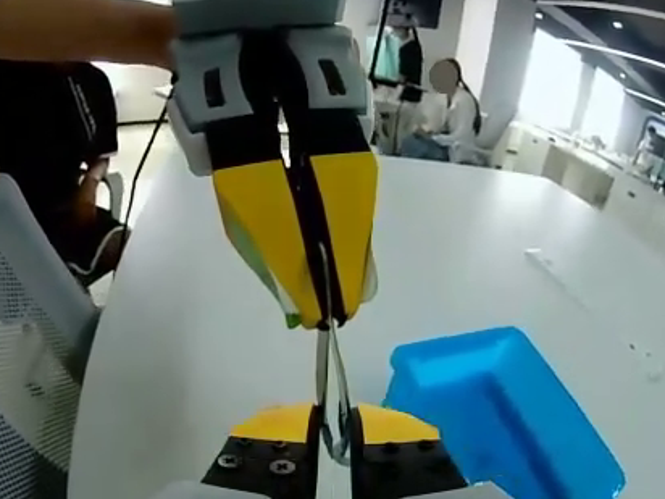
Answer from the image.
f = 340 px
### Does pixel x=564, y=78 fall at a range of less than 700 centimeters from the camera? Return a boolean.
True

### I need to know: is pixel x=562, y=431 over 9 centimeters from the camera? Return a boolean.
True

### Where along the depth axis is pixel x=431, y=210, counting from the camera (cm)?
Approximately 57.2 centimeters.

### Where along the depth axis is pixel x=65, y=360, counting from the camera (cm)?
Approximately 21.1 centimeters.

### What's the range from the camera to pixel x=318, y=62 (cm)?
Approximately 12.4 centimeters.

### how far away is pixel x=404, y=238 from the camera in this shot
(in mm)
Approximately 470 millimeters.

